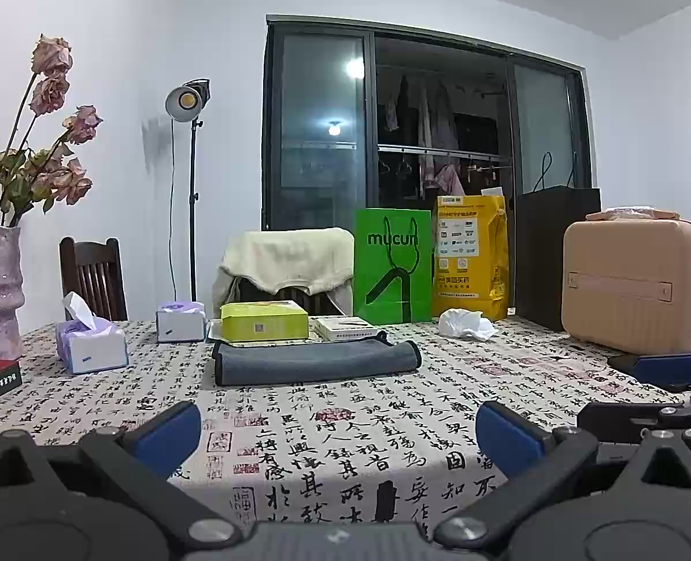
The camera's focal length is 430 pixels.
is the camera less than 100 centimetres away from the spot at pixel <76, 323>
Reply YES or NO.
YES
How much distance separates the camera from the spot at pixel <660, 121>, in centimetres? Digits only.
253.6
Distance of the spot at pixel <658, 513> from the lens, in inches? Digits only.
2.0
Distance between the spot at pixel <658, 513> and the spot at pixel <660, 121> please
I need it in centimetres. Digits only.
369.3
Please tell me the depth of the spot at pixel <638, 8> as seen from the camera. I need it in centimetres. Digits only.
231.1
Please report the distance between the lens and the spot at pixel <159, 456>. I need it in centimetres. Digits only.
10.6
